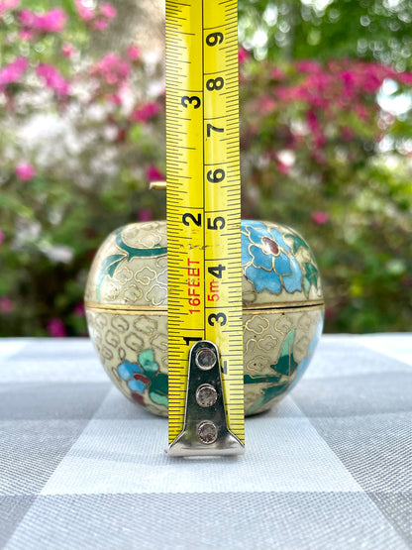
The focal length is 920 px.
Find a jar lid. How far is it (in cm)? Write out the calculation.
Position in the image: (147, 268)
Opposite edges: (89, 274), (317, 268)
Size in pixels = √((317 − 89)² + (274 − 268)²) = 228 px
Actual size ≈ 5.7 cm
Depth = focal length × actual size ÷ size in pixels = 920 × 5.7 ÷ 228 = 23.0 cm
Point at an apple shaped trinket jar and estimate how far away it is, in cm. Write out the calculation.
Position in the image: (147, 311)
Opposite edges: (87, 311), (323, 311)
Size in pixels = 323 − 87 = 236 px
Actual size ≈ 5.9 cm
Depth = focal length × actual size ÷ size in pixels = 920 × 5.9 ÷ 236 = 23.0 cm
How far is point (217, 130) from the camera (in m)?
0.204
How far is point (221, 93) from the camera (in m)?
0.204
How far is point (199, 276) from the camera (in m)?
0.205
